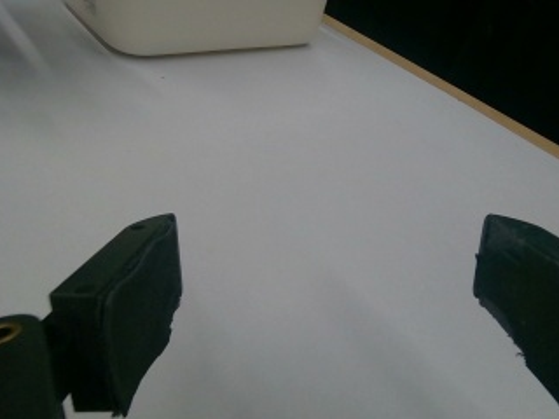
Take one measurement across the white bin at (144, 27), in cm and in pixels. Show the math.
Actual size ≈ 23.1 cm
Edges: (89, 27), (317, 27)
Size in pixels = 317 − 89 = 228 px
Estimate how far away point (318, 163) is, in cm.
27.2
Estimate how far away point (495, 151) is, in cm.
35.7
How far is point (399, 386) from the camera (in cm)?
16.2
